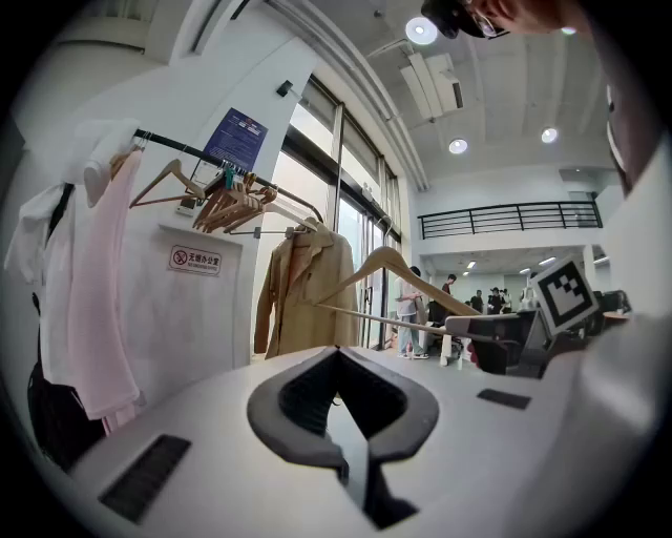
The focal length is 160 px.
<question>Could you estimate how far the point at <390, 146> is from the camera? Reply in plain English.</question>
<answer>The range from the camera to the point at <390, 146> is 3.18 m.</answer>
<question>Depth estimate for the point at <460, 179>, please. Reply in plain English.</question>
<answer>From where the picture was taken, the point at <460, 179> is about 3.81 m away.</answer>
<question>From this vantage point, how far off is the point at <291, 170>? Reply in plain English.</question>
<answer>The point at <291, 170> lies at roughly 1.53 m from the camera.</answer>
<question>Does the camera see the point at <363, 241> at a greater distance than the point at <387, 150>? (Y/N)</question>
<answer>N</answer>
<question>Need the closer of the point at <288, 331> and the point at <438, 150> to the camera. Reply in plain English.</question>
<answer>Looking at the point at <288, 331> and the point at <438, 150>, the camera sits closer to the point at <288, 331>.</answer>
